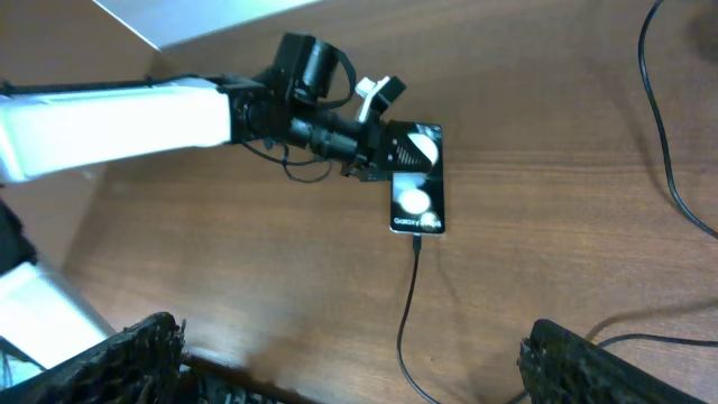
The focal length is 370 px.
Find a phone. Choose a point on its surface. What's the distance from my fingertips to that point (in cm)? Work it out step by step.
Where the fingertips would meet: at (354, 335), depth ≈ 9.5 cm
Phone: at (417, 186), depth ≈ 48.5 cm
Ahead = object depth - fingertip depth = 48.5 - 9.5 = 39.0 cm
Right of the fingertips ≈ 8.3 cm
Down from the fingertips ≈ -5.4 cm
Straight-line distance = sqrt(ahead^2 + right^2 + down^2) = sqrt(39.0^2 + 8.3^2 + (-5.4)^2) = 40.2 cm
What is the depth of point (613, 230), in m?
0.385
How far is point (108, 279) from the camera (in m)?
0.748
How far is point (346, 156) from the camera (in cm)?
44.2
